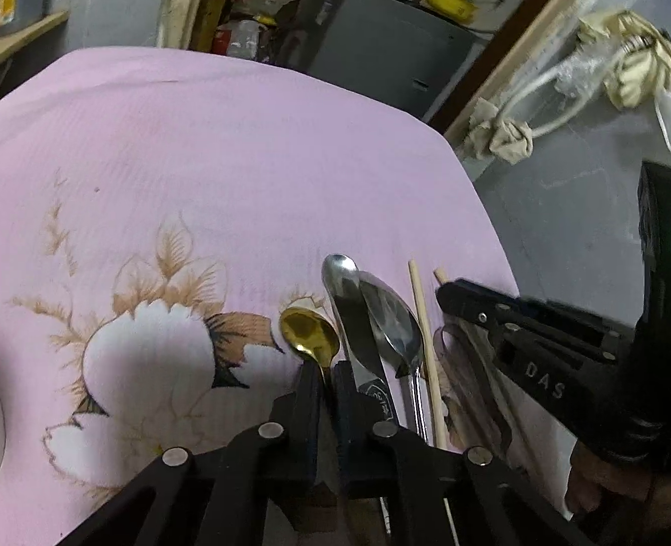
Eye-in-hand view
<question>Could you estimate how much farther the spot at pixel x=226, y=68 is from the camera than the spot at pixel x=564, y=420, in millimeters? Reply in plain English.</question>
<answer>Seen from the camera, the spot at pixel x=226, y=68 lies further off than the spot at pixel x=564, y=420 by about 147 mm.</answer>
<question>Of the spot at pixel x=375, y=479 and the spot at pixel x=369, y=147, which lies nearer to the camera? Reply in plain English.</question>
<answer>Weighing the spot at pixel x=375, y=479 against the spot at pixel x=369, y=147 for camera distance, the nearer is the spot at pixel x=375, y=479.</answer>
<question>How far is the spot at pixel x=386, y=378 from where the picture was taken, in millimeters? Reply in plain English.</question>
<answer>In camera coordinates, the spot at pixel x=386, y=378 has a depth of 133 mm.</answer>
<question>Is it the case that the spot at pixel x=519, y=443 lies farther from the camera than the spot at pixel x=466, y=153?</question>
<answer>No</answer>
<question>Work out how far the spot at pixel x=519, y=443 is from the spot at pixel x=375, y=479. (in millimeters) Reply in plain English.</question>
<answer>The spot at pixel x=375, y=479 lies at a distance from the spot at pixel x=519, y=443 of about 137 mm.</answer>
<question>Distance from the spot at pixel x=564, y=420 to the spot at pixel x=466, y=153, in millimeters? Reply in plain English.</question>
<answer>Straight-line distance, the spot at pixel x=466, y=153 to the spot at pixel x=564, y=420: 749 mm.</answer>
